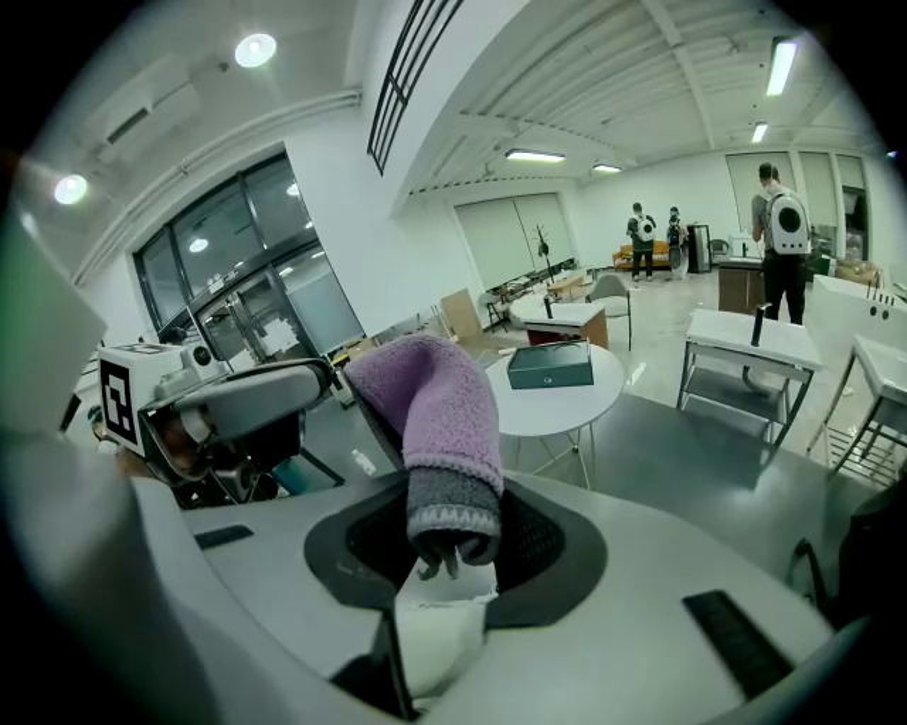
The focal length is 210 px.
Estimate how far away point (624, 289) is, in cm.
201.0
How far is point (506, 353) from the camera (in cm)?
262.6
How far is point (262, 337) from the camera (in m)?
2.982
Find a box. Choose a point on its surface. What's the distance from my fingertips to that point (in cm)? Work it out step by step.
Where the fingertips would meet: pixel (442, 468), depth ≈ 10.7 cm
Box: pixel (551, 364), depth ≈ 58.3 cm
Ahead = object depth - fingertip depth = 58.3 - 10.7 = 47.6 cm
Right of the fingertips ≈ 28.0 cm
Down from the fingertips ≈ -6.1 cm
Total distance = √(ahead² + right² + down²) = √(47.6² + 28.0² + (-6.1)²) = 55.6 cm
